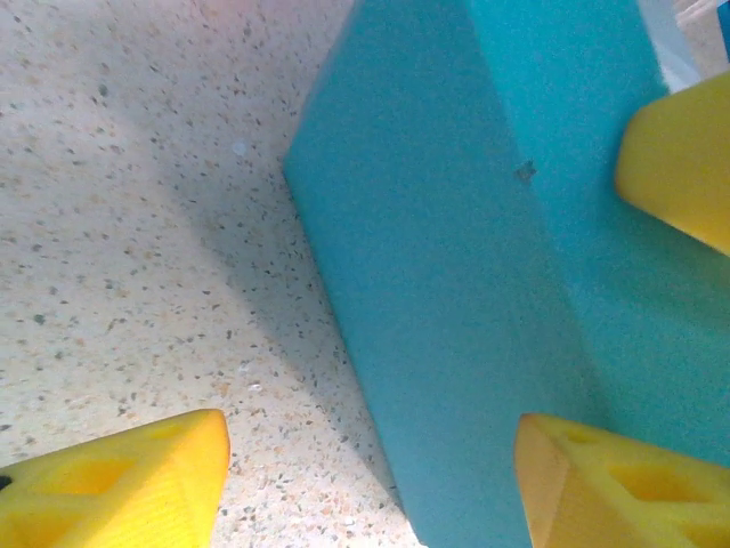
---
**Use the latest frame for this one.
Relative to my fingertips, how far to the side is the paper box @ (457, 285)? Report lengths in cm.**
right 2.4 cm

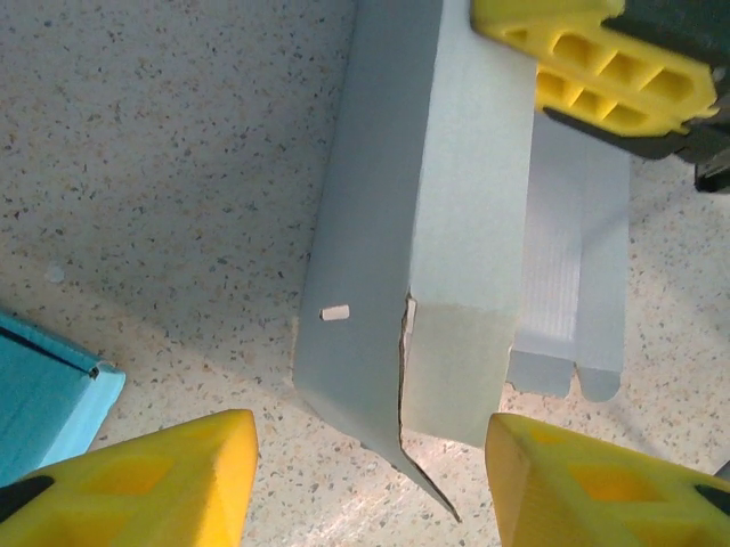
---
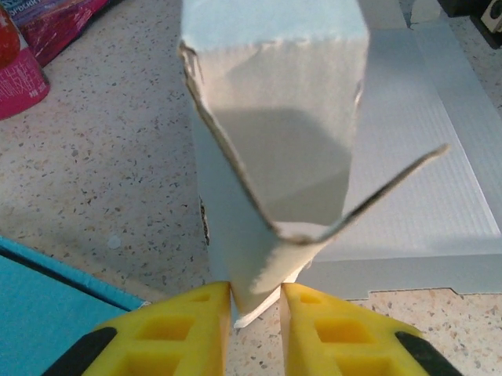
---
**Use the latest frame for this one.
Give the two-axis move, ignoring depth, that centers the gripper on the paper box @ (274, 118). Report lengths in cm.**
right 0.3 cm; up 5.9 cm

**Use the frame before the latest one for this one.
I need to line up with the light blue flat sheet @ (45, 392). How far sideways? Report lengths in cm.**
left 12.3 cm

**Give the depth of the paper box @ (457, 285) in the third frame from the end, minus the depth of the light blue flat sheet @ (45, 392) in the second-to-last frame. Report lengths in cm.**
-3.9 cm

